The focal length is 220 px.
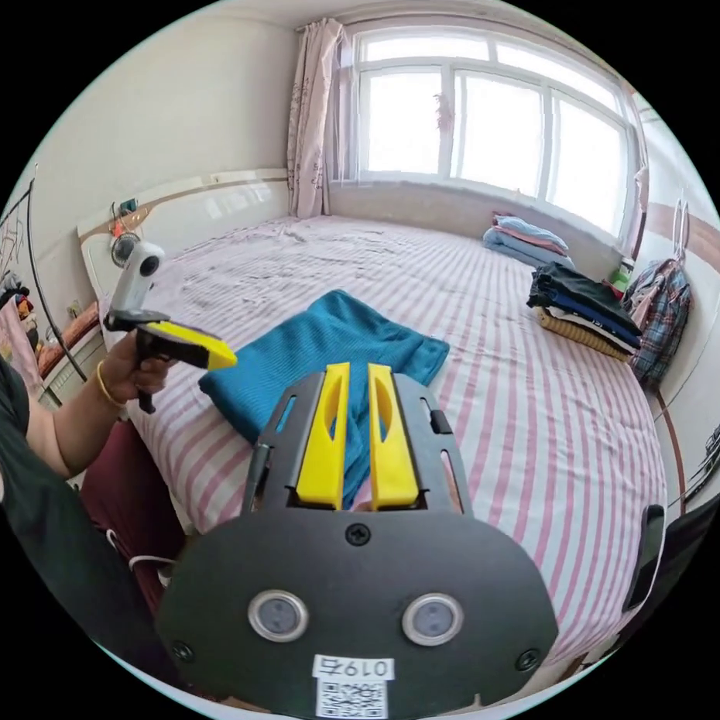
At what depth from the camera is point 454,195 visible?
1735 millimetres

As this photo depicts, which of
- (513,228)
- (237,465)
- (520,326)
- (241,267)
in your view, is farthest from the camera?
(513,228)

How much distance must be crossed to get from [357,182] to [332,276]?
214.1 cm

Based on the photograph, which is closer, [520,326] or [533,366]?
[533,366]

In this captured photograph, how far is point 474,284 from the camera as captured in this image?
85.8 cm

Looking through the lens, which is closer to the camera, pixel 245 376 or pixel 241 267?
pixel 245 376

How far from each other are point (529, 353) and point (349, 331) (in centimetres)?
49.8

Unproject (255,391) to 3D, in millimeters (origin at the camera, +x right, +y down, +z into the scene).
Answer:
(-172, 50, 330)

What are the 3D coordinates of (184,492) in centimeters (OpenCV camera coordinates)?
(-29.1, 21.6, 24.6)

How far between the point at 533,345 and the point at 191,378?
3.023ft

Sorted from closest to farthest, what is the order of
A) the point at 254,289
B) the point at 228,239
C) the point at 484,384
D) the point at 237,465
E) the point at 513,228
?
the point at 237,465, the point at 484,384, the point at 254,289, the point at 513,228, the point at 228,239

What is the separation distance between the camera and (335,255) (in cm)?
113.3

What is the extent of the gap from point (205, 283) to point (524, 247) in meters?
2.105

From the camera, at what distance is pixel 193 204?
1.379 metres

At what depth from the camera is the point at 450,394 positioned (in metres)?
0.403

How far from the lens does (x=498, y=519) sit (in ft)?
0.705

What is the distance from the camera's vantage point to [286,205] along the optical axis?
2331 mm

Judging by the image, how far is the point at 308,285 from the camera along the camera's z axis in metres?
0.810

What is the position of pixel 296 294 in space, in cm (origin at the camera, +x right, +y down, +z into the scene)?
(-22.6, -23.5, 74.4)

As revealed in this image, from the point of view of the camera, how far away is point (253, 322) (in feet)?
2.010

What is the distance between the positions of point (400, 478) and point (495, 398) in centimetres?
41.9

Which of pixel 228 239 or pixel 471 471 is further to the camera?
pixel 228 239

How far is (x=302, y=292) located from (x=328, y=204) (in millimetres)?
2465
